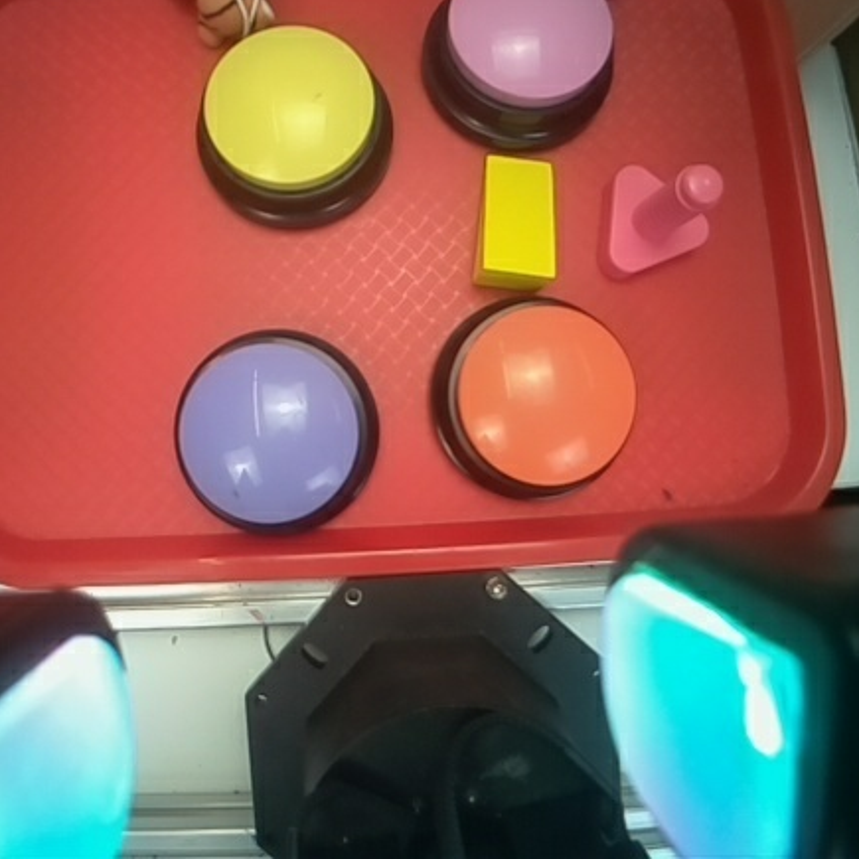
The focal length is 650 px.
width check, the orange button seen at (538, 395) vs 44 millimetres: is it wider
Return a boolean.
True
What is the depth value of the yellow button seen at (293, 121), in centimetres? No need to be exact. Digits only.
25
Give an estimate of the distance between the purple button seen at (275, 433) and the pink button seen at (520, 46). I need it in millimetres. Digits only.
184
